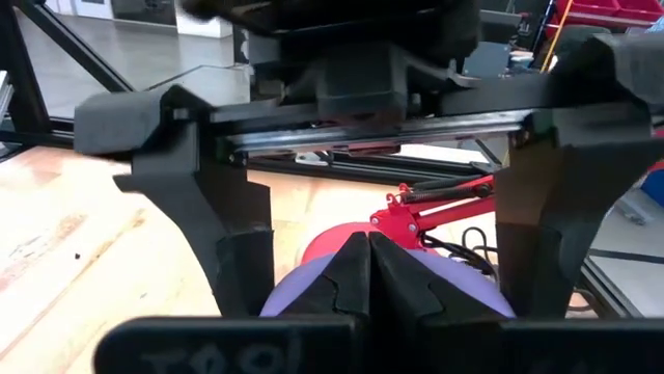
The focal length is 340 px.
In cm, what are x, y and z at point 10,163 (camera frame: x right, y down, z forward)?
(-26.9, -2.1, 27.7)

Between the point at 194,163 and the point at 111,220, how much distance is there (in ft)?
0.68

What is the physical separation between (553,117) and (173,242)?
0.755 feet

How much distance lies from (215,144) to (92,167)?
0.26 meters

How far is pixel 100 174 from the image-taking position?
277 millimetres

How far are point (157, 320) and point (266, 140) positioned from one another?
6.6cm

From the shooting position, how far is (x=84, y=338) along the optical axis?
179 millimetres

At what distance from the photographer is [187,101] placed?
0.09 meters

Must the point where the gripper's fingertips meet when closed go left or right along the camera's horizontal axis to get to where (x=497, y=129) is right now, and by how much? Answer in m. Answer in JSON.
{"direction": "right", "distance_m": 0.033}

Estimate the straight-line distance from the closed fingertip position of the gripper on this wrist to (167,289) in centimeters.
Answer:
15.4

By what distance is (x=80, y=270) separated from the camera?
20.9 cm

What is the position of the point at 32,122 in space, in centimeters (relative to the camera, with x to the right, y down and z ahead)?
(-30.2, -6.7, 33.2)

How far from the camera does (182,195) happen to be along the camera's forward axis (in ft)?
0.28

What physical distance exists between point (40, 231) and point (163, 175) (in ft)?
0.72

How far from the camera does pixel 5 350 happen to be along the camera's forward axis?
0.17 metres

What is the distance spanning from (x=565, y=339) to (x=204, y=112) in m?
0.09

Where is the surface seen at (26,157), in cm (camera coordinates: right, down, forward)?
(-26.3, -2.7, 28.4)

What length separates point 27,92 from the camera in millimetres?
353

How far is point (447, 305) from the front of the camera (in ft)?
0.20

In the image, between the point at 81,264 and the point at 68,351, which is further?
the point at 81,264

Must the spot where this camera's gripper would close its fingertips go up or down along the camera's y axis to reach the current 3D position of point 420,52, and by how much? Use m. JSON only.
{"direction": "up", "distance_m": 0.051}

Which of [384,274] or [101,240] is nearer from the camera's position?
[384,274]

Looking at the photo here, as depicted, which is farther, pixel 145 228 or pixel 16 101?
pixel 16 101

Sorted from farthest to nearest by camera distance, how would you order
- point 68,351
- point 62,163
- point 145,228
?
point 62,163 → point 145,228 → point 68,351

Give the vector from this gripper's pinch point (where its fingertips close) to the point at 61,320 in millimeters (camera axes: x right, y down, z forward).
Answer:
(-162, 55, 76)

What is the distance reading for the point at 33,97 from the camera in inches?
13.85

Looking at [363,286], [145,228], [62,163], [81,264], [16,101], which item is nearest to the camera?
[363,286]
